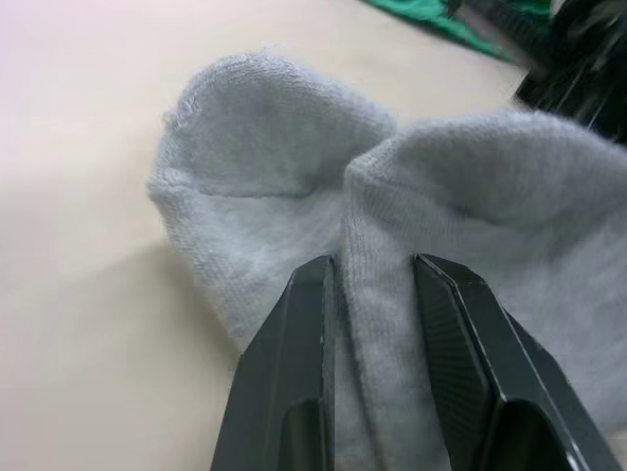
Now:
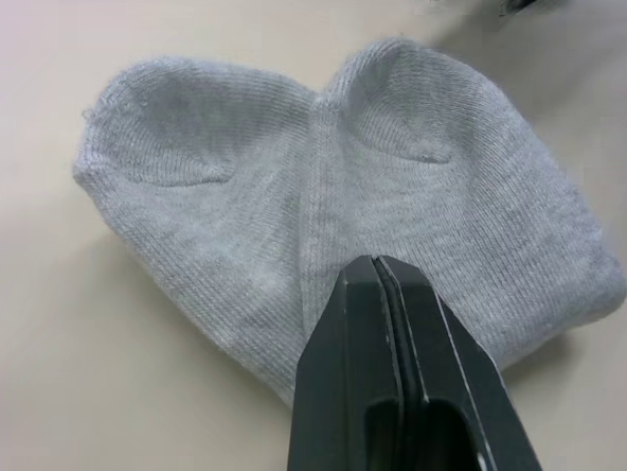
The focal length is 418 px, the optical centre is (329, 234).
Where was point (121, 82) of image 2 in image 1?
moved
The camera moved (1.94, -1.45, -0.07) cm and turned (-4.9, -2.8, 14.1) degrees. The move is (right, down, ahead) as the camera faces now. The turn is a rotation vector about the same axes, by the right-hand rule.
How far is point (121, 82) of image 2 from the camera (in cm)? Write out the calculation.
Match in image 1: it moved, so can't triangulate
Depth by eye ~ 10.7 cm
